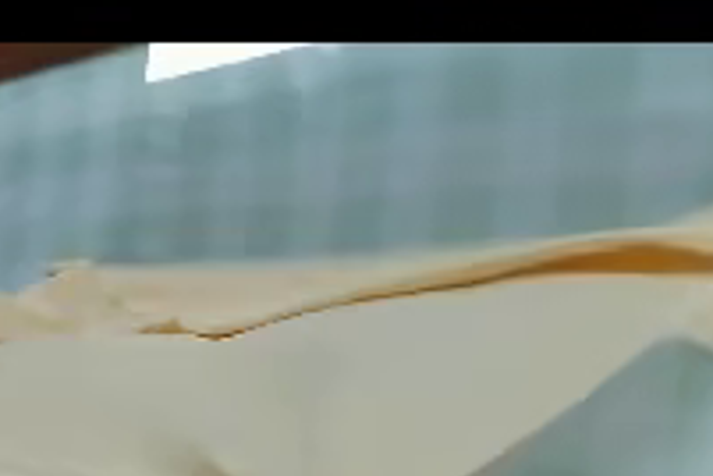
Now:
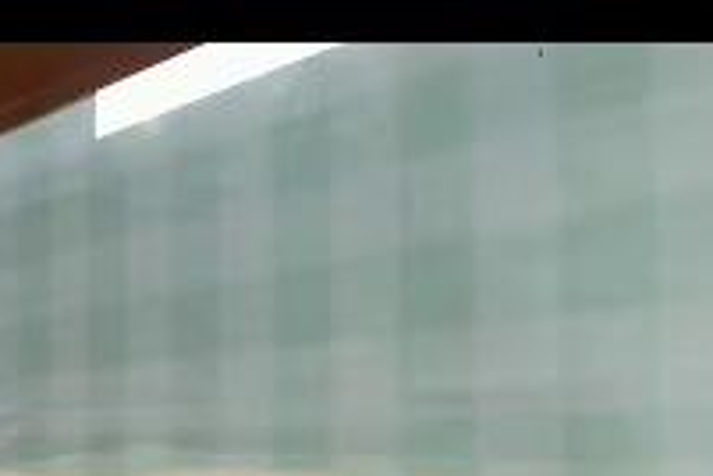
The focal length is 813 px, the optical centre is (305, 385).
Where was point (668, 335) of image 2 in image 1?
out of view
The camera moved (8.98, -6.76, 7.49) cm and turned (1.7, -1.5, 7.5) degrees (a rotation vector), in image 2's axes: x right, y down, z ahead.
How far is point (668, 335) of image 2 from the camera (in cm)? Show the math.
In image 1: out of view, so can't triangulate
Depth ≈ 32.4 cm
